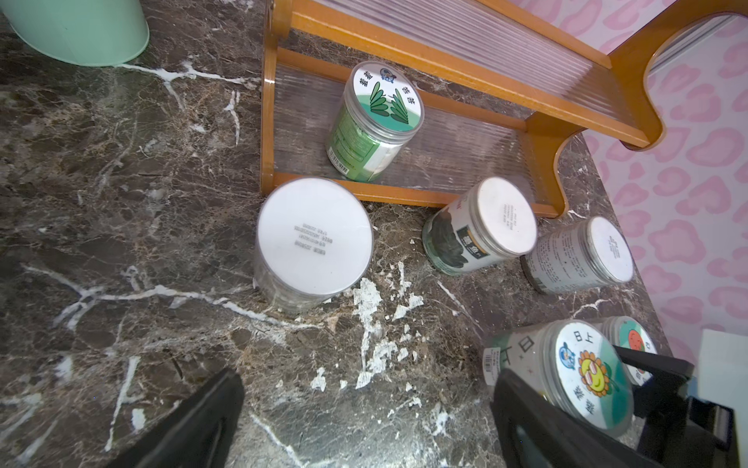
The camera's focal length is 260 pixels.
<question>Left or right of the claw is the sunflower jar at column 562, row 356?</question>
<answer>right</answer>
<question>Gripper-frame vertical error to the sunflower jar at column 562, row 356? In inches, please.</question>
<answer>down: 3.7 inches</answer>
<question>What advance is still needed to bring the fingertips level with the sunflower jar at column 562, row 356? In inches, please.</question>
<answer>3.4 inches</answer>
